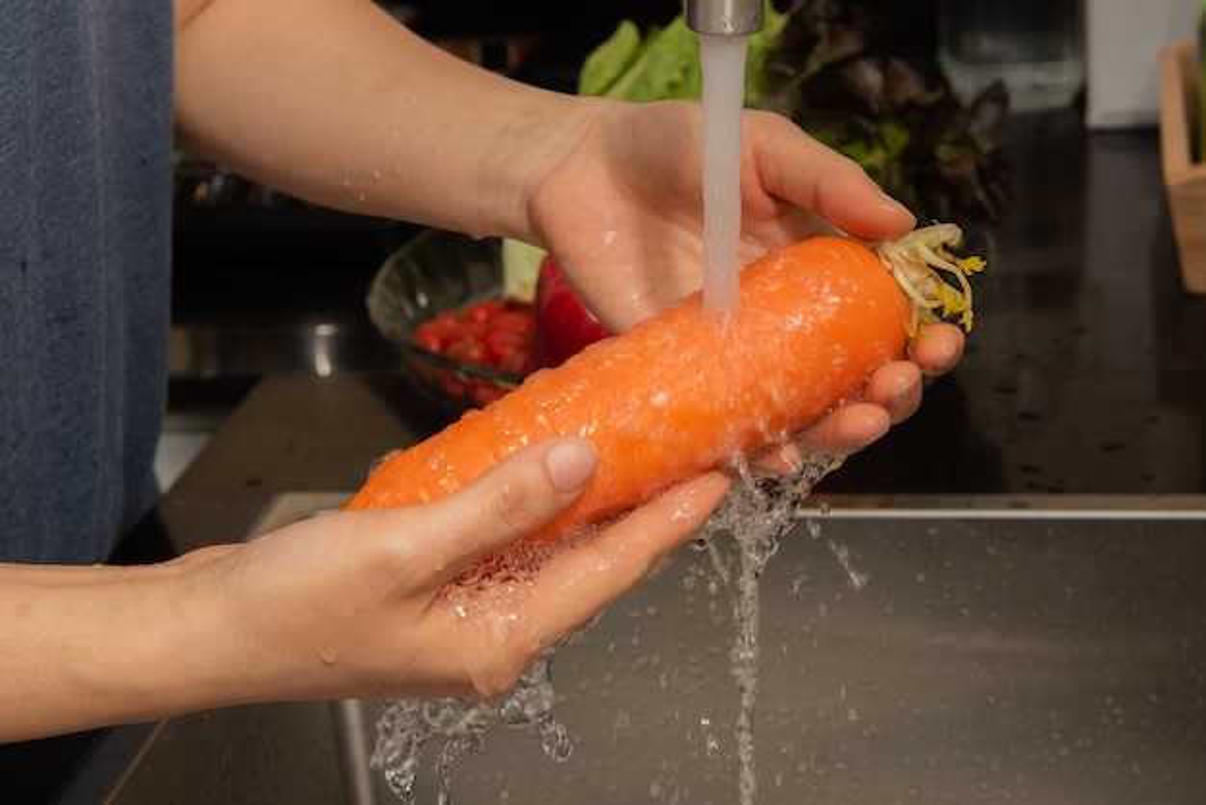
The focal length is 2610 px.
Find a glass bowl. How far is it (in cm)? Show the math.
Position in the image: (430, 295)
Opposite edges: (424, 230), (457, 415)
Apparent size = √((457 − 424)² + (415 − 230)²) = 188 px
Actual size ≈ 8.6 cm
Depth = focal length × actual size ÷ apparent size = 2610 × 8.6 ÷ 188 = 119.4 cm
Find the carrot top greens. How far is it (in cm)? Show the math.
Position in the image: (931, 274)
Opposite edges: (914, 232), (966, 330)
Apparent size = √((966 − 914)² + (330 − 232)²) = 111 px
Actual size ≈ 3.6 cm
Depth = focal length × actual size ÷ apparent size = 2610 × 3.6 ÷ 111 = 84.6 cm
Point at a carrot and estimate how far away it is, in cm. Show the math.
Position in the image: (704, 380)
Opposite edges: (345, 507), (981, 264)
Apparent size = √((981 − 345)² + (507 − 264)²) = 681 px
Actual size ≈ 21.8 cm
Depth = focal length × actual size ÷ apparent size = 2610 × 21.8 ÷ 681 = 83.6 cm
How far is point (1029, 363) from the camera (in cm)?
116.4
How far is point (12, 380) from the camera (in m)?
0.891
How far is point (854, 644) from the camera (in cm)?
98.8
